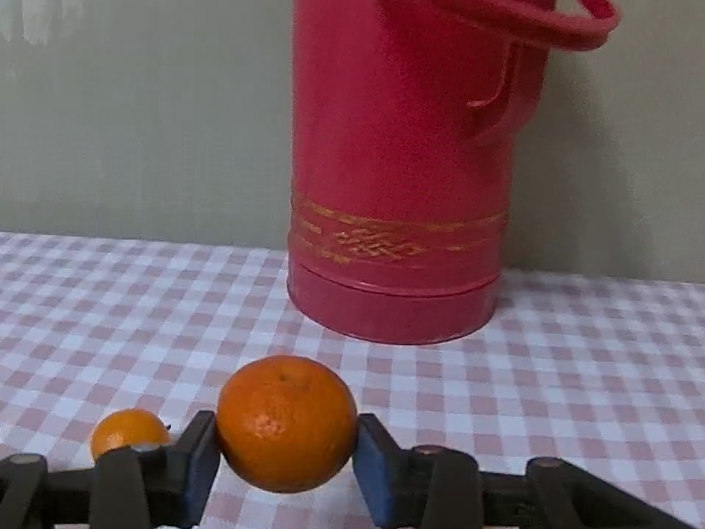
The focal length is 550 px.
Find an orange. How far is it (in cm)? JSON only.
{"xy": [286, 418], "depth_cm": 12.6}
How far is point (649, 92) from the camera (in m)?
0.354
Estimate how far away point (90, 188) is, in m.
0.501
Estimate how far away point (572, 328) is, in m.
0.344
